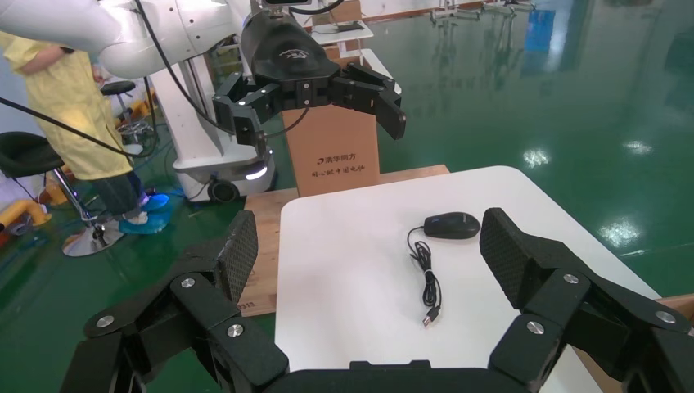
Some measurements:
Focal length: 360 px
From the viewpoint of this photo, the surface at (416, 304) is 56 centimeters away.
From the viewpoint of this photo, the black mouse at (452, 225) is 68 centimeters away.
From the viewpoint of this photo, the tall carton at (331, 156) is 156 centimeters away.
From the viewpoint of this photo, the surface at (433, 259) is 64 centimeters away.
From the viewpoint of this photo, the surface at (382, 216) is 75 centimeters away.
From the viewpoint of this photo, the surface at (297, 301) is 58 centimeters away.
A straight line from the black mouse at (452, 225) to the surface at (323, 330) would be 31 centimeters long.
